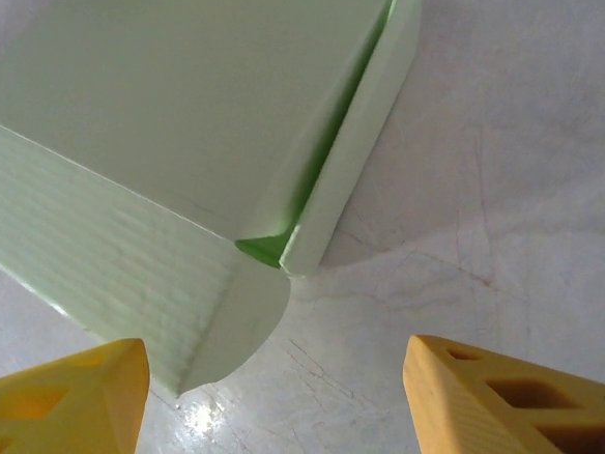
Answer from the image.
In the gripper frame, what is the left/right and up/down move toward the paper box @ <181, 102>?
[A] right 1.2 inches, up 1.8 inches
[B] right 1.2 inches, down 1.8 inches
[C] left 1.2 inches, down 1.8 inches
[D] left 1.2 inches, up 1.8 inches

[D]

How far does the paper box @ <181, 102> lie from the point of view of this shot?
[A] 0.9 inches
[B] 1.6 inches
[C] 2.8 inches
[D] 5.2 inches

[D]

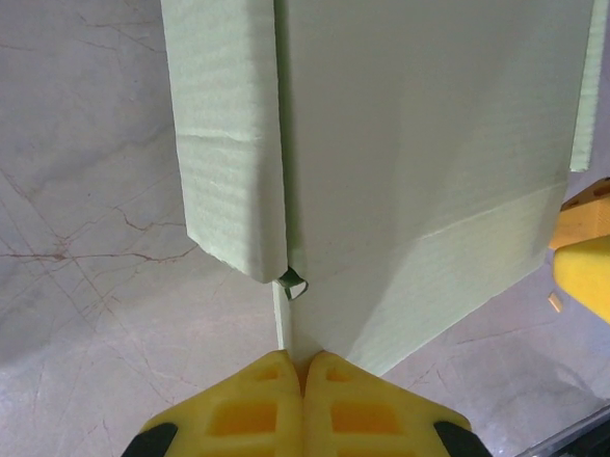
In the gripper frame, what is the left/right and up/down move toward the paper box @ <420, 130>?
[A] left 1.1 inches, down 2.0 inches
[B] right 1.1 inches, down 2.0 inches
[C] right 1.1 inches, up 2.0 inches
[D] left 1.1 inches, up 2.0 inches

[C]

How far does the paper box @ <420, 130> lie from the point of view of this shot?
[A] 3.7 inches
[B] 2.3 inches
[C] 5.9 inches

[A]

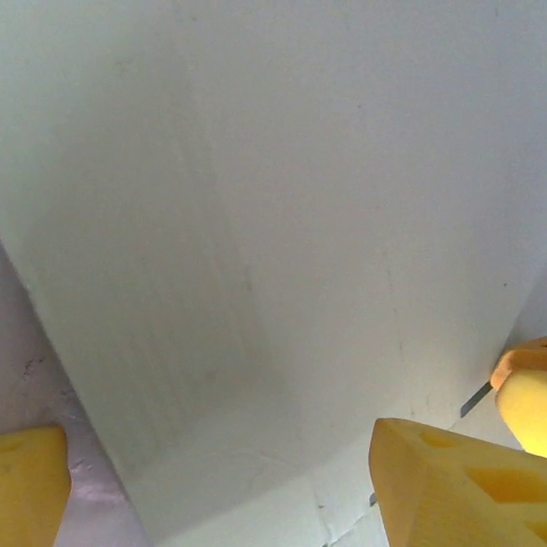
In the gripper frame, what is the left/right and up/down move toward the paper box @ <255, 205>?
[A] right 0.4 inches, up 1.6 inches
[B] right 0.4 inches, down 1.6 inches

[A]

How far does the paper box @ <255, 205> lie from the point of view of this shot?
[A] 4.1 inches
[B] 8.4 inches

[A]

